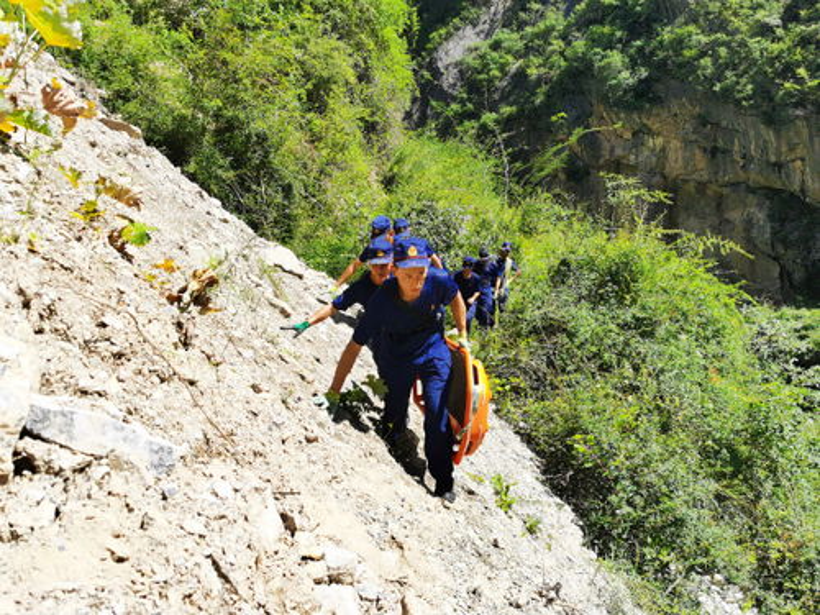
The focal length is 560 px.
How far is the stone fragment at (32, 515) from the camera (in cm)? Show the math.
Opposite edges: (2, 517), (56, 513)
Actual size ≈ 14.8 cm
Size in pixels = sqrt((56 - 2)^2 + (517 - 513)^2) = 54 px
Depth = focal length * actual size / size in pixels = 560 * 14.8 / 54 = 153.5 cm
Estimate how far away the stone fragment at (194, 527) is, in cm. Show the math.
Opposite edges: (181, 527), (205, 527)
Actual size ≈ 8.0 cm
Size in pixels = 205 - 181 = 24 px
Depth = focal length * actual size / size in pixels = 560 * 8.0 / 24 = 186.7 cm
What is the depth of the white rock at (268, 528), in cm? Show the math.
Opposite edges: (259, 499), (271, 552)
Actual size ≈ 19.8 cm
Size in pixels = sqrt((271 - 259)^2 + (552 - 499)^2) = 54 px
Depth = focal length * actual size / size in pixels = 560 * 19.8 / 54 = 205.3 cm
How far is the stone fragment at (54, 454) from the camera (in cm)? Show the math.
Opposite edges: (16, 445), (91, 464)
Actual size ≈ 23.3 cm
Size in pixels = sqrt((91 - 16)^2 + (464 - 445)^2) = 77 px
Depth = focal length * actual size / size in pixels = 560 * 23.3 / 77 = 169.5 cm
